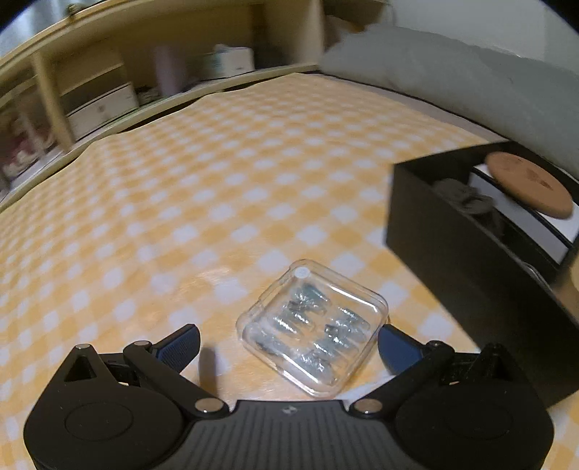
(1) I need to know which is nearer the camera, the spot at pixel column 401, row 350 or the spot at pixel column 449, row 189.
Solution: The spot at pixel column 401, row 350.
(2) Taking depth into account, what's the distance between the spot at pixel column 432, row 400 and the spot at pixel column 162, row 63? No need to be exact.
Solution: About 71 cm.
(3) Can you tell how far the spot at pixel column 432, row 400 is from the camera? No need to be exact.
Solution: About 6 cm.
(4) Who's farther from the camera here, the spot at pixel column 216, row 370 or the spot at pixel column 87, row 233?
Solution: The spot at pixel column 87, row 233.
(5) I want the one farther from the camera, the spot at pixel column 349, row 56 or the spot at pixel column 162, row 63.
Solution: The spot at pixel column 349, row 56.
(6) How far is the spot at pixel column 216, row 370 to the spot at pixel column 401, row 350? No need to be exact.
Solution: About 10 cm.
(7) need distance the spot at pixel column 449, row 189 to the spot at pixel column 349, row 56
No need to be exact.
Solution: About 58 cm.
